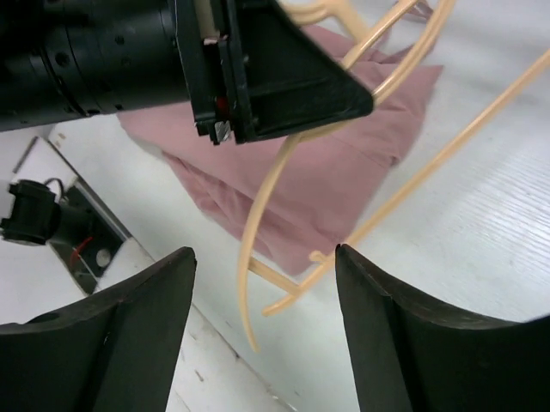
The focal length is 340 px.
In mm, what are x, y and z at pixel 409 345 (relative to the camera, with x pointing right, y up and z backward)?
(26, -27, -67)

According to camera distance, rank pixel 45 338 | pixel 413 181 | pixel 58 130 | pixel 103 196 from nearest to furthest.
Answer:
1. pixel 45 338
2. pixel 413 181
3. pixel 103 196
4. pixel 58 130

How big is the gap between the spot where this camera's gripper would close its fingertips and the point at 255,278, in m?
0.274

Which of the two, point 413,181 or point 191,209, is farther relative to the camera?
point 191,209

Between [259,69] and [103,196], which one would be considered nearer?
[259,69]

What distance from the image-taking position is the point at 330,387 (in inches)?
13.59

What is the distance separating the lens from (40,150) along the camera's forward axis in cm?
71.2

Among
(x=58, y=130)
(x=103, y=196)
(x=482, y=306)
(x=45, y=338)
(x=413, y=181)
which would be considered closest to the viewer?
(x=45, y=338)

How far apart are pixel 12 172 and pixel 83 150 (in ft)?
0.744

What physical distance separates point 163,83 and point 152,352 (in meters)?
0.122

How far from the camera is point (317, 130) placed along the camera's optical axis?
0.199m

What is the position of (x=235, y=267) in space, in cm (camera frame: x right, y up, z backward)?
(-5.2, -7.5, -43.0)

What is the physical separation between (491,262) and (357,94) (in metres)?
0.223

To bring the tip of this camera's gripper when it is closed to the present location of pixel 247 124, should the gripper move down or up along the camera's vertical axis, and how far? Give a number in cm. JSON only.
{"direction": "up", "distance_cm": 6.3}

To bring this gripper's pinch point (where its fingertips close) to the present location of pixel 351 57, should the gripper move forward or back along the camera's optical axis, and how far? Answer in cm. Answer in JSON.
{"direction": "forward", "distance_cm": 4.5}

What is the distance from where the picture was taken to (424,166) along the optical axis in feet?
1.167

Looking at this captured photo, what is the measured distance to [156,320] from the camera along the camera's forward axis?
102 millimetres

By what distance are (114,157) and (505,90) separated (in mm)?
577

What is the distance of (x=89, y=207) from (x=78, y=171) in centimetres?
9.8

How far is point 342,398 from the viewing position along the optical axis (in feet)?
1.107

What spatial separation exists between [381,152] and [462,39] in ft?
0.543

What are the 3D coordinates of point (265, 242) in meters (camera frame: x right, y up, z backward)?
(-0.014, -0.040, -0.403)

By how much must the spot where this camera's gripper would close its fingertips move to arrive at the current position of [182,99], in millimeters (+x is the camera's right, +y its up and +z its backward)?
(-43, 76, -25)

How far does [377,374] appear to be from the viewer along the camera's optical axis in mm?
89

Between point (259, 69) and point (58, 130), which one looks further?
point (58, 130)

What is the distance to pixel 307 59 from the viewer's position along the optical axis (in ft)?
0.588

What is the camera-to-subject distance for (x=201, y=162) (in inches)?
16.76
